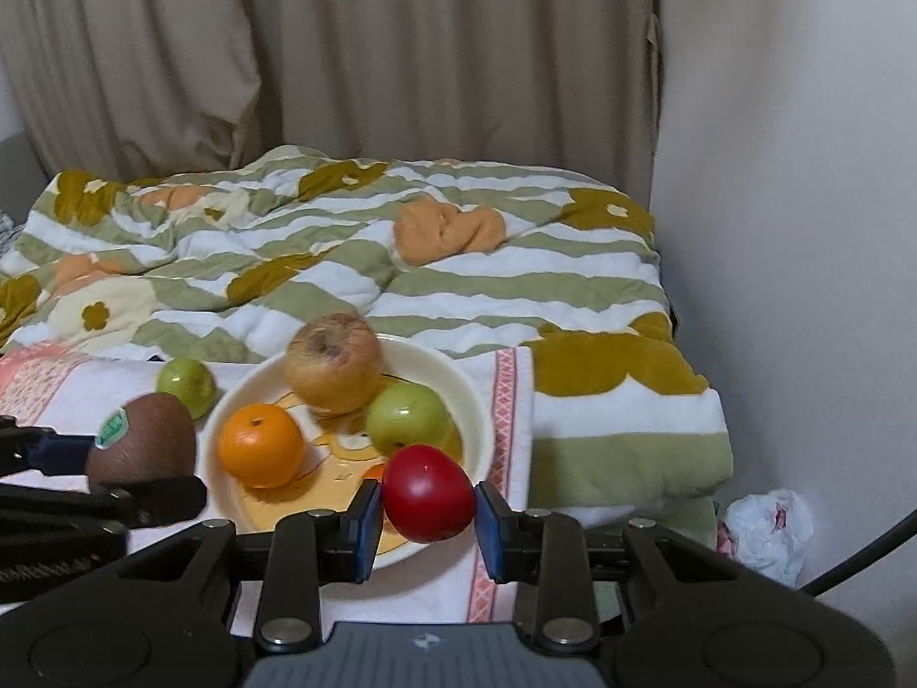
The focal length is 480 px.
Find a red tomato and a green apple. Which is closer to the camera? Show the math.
Red tomato: at (426, 494), depth ~ 13.1 cm
Green apple: at (409, 413), depth ~ 29.8 cm
Comparison: 13.1 < 29.8
Closer: red tomato
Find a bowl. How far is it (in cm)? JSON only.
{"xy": [334, 450], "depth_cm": 33.7}
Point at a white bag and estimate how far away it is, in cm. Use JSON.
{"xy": [770, 526], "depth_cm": 51.2}
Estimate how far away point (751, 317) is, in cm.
67.7
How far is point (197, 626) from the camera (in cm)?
5.4
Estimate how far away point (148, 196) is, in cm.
103.6
